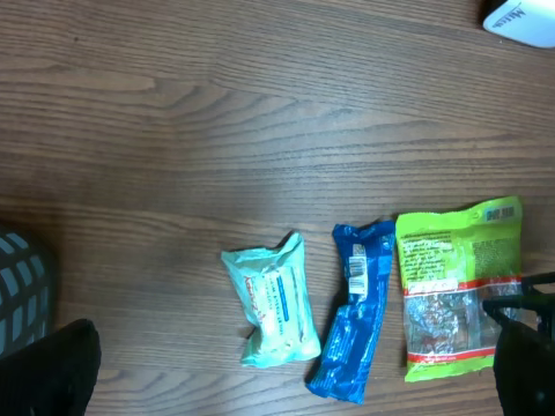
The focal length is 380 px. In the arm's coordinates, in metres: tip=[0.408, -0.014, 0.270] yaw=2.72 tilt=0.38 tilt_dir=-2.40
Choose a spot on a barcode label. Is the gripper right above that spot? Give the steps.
Barcode label: at (357, 260)
Going straight down, the gripper lands at: (246, 213)
Error right in the image ≈ 0.103 m
Error up in the image ≈ -0.042 m
Image right, in the arm's axes = (cos(yaw), sin(yaw)) = (cos(2.72), sin(2.72)) = (-0.912, 0.409)
Image up, in the arm's axes = (-sin(yaw), cos(yaw)) = (-0.409, -0.912)
Move = error right × image right + error up × image up = 0.103 × (-0.912, 0.409) + (-0.042) × (-0.409, -0.912) = (-0.077, 0.080) m
New position = tip + move = (0.408, -0.014) + (-0.077, 0.080) = (0.331, 0.066) m
Length of the move = √((-0.077)² + 0.080²) = 0.111 m
Lined up (within 0.02 m)? 0.111 ≥ 0.02, so no
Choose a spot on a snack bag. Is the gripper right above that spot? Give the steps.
Snack bag: at (458, 246)
Going straight down, the gripper lands at: (246, 213)
Error right in the image ≈ 0.222 m
Error up in the image ≈ -0.036 m
Image right, in the arm's axes = (cos(yaw), sin(yaw)) = (cos(2.72), sin(2.72)) = (-0.912, 0.409)
Image up, in the arm's axes = (-sin(yaw), cos(yaw)) = (-0.409, -0.912)
Move = error right × image right + error up × image up = 0.222 × (-0.912, 0.409) + (-0.036) × (-0.409, -0.912) = (-0.188, 0.124) m
New position = tip + move = (0.408, -0.014) + (-0.188, 0.124) = (0.220, 0.110) m
Length of the move = √((-0.188)² + 0.124²) = 0.225 m
Lined up (within 0.02 m)? 0.225 ≥ 0.02, so no
